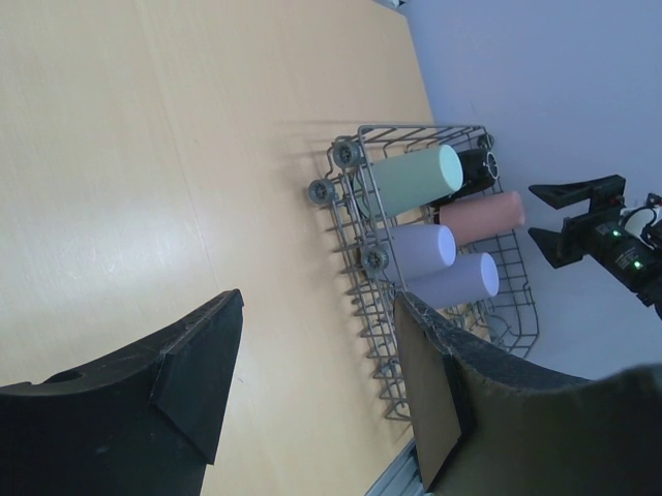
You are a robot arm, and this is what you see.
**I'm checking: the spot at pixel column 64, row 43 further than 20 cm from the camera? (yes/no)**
Yes.

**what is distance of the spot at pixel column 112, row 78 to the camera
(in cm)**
34.3 cm.

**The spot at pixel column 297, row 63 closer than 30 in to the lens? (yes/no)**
Yes.

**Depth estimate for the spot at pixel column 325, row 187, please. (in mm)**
474 mm.

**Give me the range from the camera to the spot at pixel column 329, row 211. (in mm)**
530 mm.

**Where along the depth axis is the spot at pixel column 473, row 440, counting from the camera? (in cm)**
7.1 cm.

